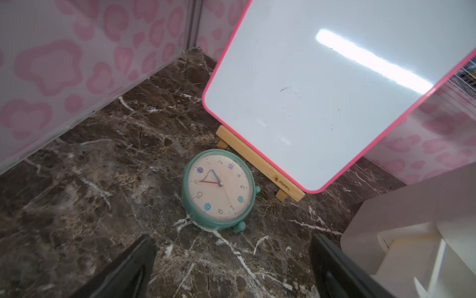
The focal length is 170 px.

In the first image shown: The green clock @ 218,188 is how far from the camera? 27.2 centimetres
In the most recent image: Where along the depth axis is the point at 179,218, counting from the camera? 25.6 centimetres
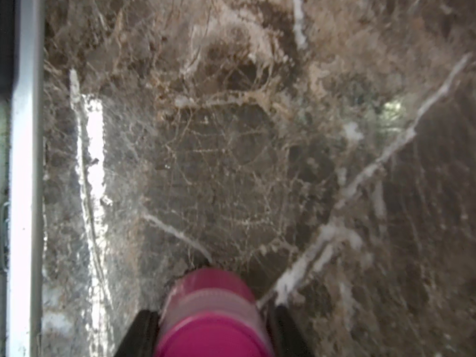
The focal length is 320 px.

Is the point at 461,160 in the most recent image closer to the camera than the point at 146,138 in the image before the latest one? Yes
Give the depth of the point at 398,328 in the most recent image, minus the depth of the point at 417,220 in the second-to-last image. -10.5 centimetres
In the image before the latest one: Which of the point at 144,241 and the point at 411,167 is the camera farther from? The point at 411,167
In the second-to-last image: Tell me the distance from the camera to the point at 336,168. 26.8 centimetres
